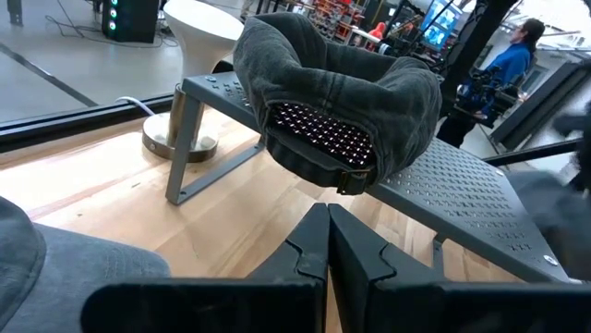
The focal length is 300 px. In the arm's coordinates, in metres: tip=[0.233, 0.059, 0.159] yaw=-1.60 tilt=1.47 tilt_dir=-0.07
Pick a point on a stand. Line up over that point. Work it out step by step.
Stand: at (462, 185)
Going straight down, the gripper lands: below the picture
Error right in the picture ≈ 0.162 m
Error up in the picture ≈ 0.159 m
Picture right, in the arm's axes = (cos(yaw), sin(yaw)) = (cos(-1.60), sin(-1.60)) = (-0.029, -1.000)
Picture up, in the arm's axes = (-sin(yaw), cos(yaw)) = (1.000, -0.029)
Move = error right × picture right + error up × picture up = 0.162 × (-0.029, -1.000) + 0.159 × (1.000, -0.029) = (0.154, -0.167) m
Goal = tip + move = (0.233, 0.059) + (0.154, -0.167) = (0.387, -0.108) m
Distance to move = √(0.154² + (-0.167)²) = 0.227 m
Lined up to begin with (within 0.02 m)? 0.227 ≥ 0.02, so no
